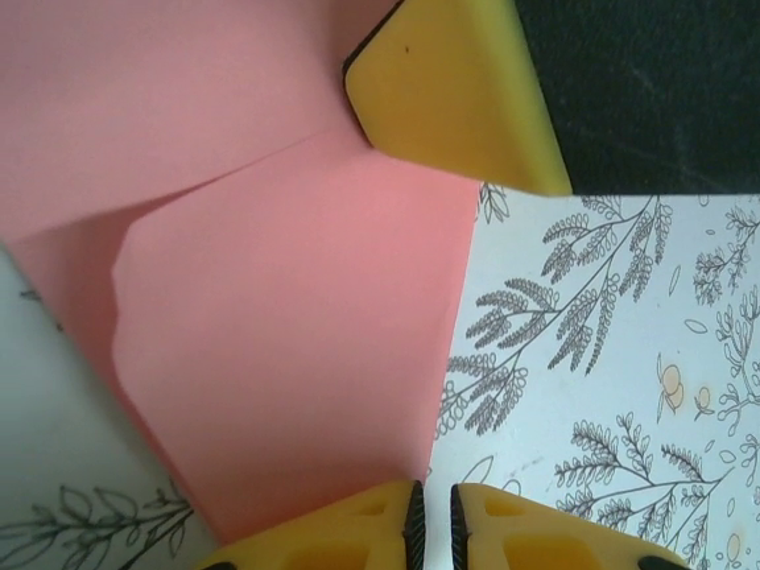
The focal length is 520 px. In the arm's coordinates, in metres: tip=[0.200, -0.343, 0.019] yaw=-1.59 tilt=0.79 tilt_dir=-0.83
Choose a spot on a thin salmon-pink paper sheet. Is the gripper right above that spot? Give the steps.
Thin salmon-pink paper sheet: pixel (253, 271)
Going straight down, the gripper lands at: (417, 497)
Offset right in the image ≈ -0.032 m
Offset up in the image ≈ 0.040 m
Image right, in the arm's axes = (cos(yaw), sin(yaw)) = (cos(-1.59), sin(-1.59)) = (-0.019, -1.000)
Image up, in the arm's axes = (-sin(yaw), cos(yaw)) = (1.000, -0.019)
Move = offset right × image right + offset up × image up = -0.032 × (-0.019, -1.000) + 0.040 × (1.000, -0.019) = (0.041, 0.031) m
Goal = tip + move = (0.200, -0.343) + (0.041, 0.031) = (0.241, -0.312) m
Distance to move = √(0.041² + 0.031²) = 0.051 m
Lined up (within 0.02 m)? 0.051 ≥ 0.02, so no
